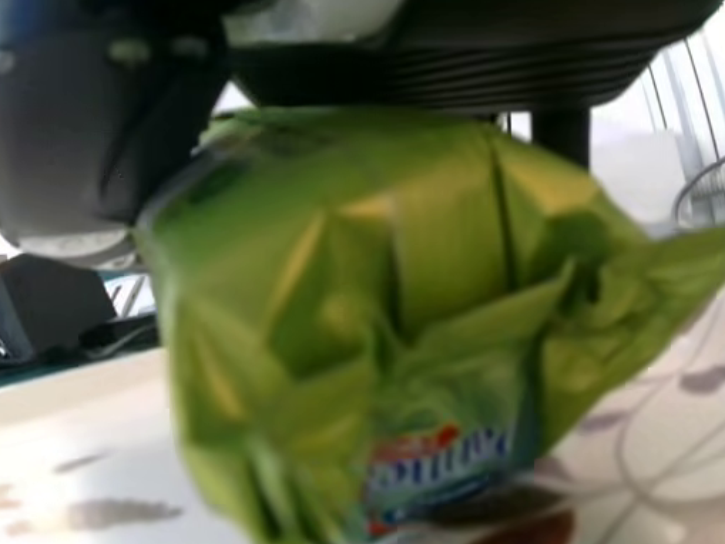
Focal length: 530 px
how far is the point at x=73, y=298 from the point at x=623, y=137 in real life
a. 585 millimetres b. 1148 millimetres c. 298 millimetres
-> a.
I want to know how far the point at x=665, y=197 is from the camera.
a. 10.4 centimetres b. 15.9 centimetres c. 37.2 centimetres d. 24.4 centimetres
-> c.
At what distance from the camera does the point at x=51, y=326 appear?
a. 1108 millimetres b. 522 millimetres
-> b.
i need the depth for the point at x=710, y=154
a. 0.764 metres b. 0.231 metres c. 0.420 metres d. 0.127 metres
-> c.
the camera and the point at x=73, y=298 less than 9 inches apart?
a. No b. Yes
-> a.
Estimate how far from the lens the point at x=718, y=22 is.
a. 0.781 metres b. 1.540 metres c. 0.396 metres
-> c.
